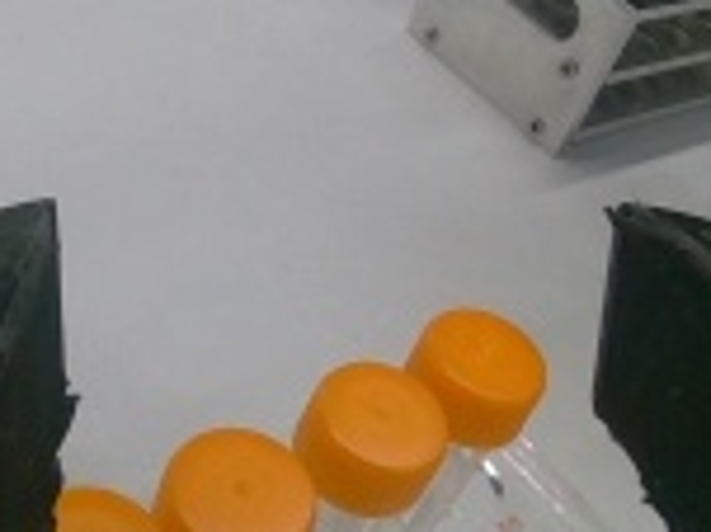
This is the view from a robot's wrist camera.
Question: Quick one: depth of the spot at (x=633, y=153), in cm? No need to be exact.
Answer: 47cm

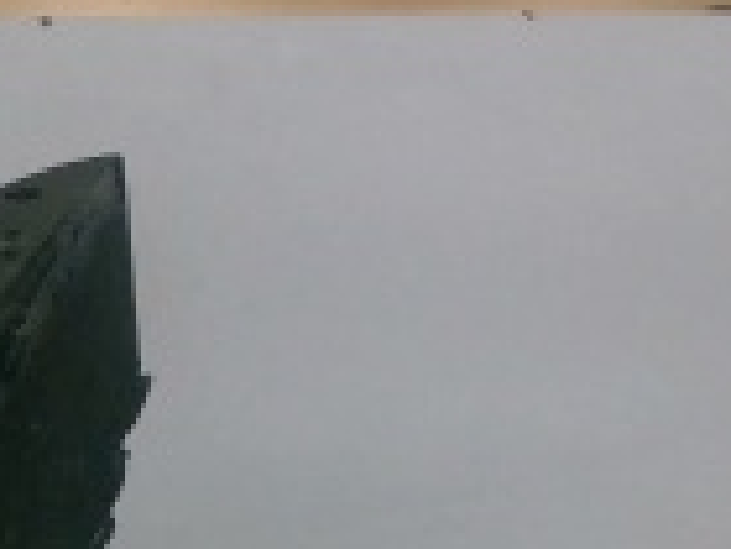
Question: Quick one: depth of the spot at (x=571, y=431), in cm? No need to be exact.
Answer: 30cm

